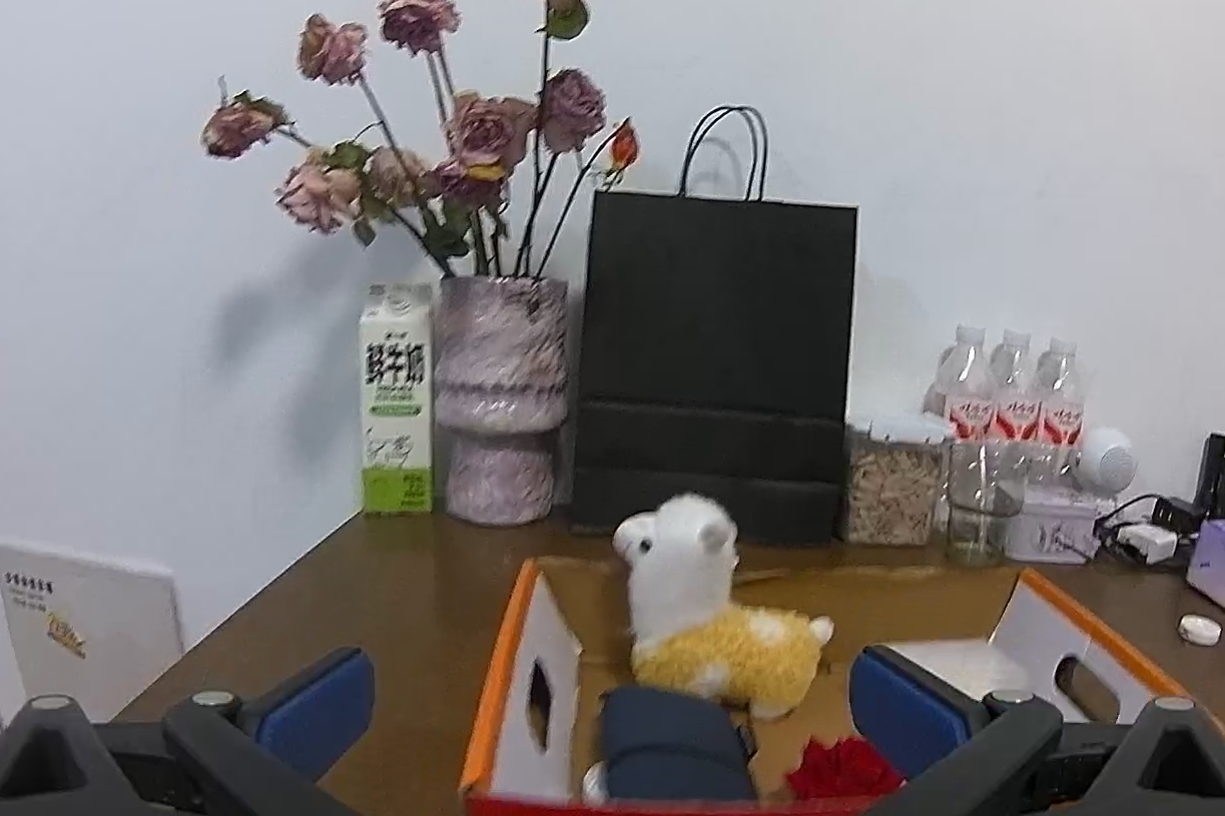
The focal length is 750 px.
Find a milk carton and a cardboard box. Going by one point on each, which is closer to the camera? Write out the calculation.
Milk carton: pixel (394, 332), depth ≈ 71.7 cm
Cardboard box: pixel (1000, 622), depth ≈ 45.7 cm
Depths: 45.7 < 71.7
Closer to the camera: cardboard box
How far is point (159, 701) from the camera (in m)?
0.372
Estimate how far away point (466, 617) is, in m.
0.530
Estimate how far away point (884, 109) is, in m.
0.717
